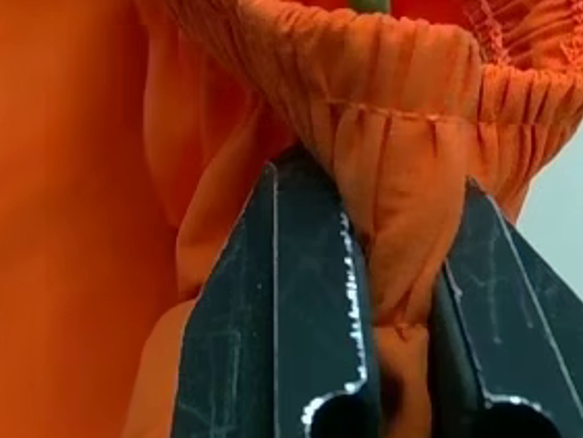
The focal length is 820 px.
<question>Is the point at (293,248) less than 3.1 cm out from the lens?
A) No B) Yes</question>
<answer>A</answer>
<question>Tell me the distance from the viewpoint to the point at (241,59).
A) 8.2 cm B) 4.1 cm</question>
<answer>A</answer>
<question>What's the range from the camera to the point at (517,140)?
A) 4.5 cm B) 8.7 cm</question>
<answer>B</answer>
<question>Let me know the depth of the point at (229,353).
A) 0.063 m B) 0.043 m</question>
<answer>A</answer>
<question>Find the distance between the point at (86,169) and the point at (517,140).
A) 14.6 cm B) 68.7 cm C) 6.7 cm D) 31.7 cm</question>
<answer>A</answer>
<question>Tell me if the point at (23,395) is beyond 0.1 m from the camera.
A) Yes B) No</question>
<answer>A</answer>
